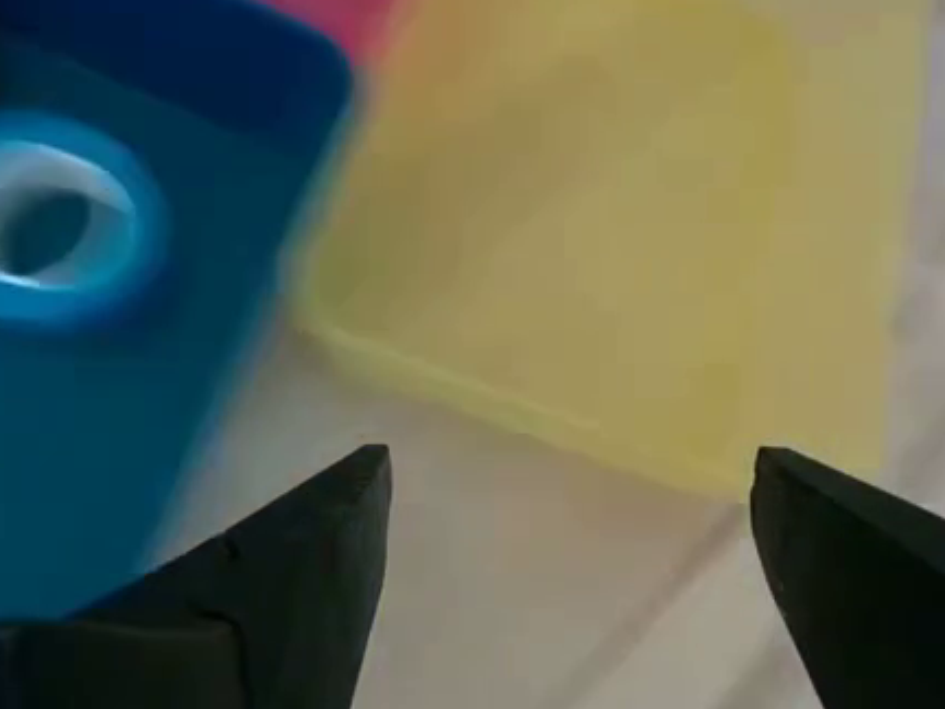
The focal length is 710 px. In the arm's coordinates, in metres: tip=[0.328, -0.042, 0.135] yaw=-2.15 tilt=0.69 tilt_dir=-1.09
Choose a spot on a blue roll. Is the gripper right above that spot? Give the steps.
Blue roll: pixel (31, 219)
Going straight down, the gripper lands at: (371, 493)
Error right in the picture ≈ -0.110 m
Error up in the picture ≈ 0.083 m
Picture right, in the arm's axes = (cos(yaw), sin(yaw)) = (cos(-2.15), sin(-2.15)) = (-0.547, -0.837)
Picture up, in the arm's axes = (-sin(yaw), cos(yaw)) = (0.837, -0.547)
Move = error right × picture right + error up × picture up = -0.110 × (-0.547, -0.837) + 0.083 × (0.837, -0.547) = (0.130, 0.047) m
Goal = tip + move = (0.328, -0.042) + (0.130, 0.047) = (0.458, 0.005) m
Distance to move = √(0.130² + 0.047²) = 0.138 m
Lined up (within 0.02 m)? 0.138 ≥ 0.02, so no
